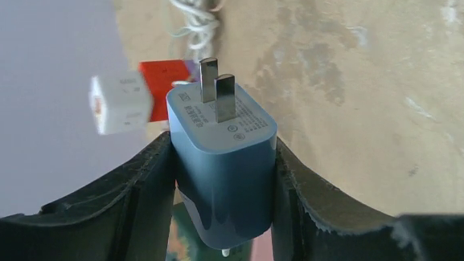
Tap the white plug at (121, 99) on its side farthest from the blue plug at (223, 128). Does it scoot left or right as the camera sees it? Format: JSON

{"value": "right"}

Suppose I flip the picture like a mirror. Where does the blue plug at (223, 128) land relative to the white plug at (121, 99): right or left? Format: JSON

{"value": "left"}

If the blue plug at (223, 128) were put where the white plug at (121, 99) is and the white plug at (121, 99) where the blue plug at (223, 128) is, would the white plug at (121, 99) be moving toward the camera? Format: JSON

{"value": "yes"}

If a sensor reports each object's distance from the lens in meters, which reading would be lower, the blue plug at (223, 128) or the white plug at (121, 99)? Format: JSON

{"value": "the blue plug"}

